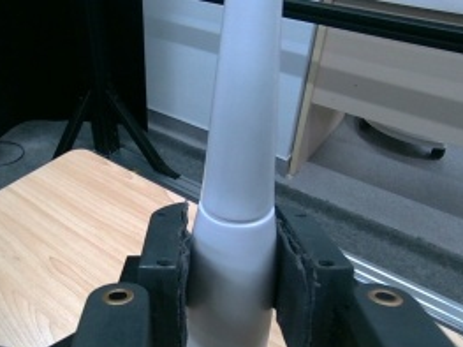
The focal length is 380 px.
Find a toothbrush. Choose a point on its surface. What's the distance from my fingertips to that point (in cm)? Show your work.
Where the fingertips would meet: at (224, 240), depth ~ 11.2 cm
Toothbrush: at (236, 192), depth ~ 8.2 cm
Ahead = object depth - fingertip depth = 8.2 - 11.2 = -3.0 cm
Right of the fingertips ~ 0.0 cm
Down from the fingertips ~ -1.2 cm
Total distance = sqrt(ahead**2 + right**2 + down**2) = sqrt((-3.0)**2 + 0.0**2 + (-1.2)**2) = 3.2 cm
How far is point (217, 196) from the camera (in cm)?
8.4
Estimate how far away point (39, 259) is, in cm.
44.3
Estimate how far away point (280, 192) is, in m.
1.448
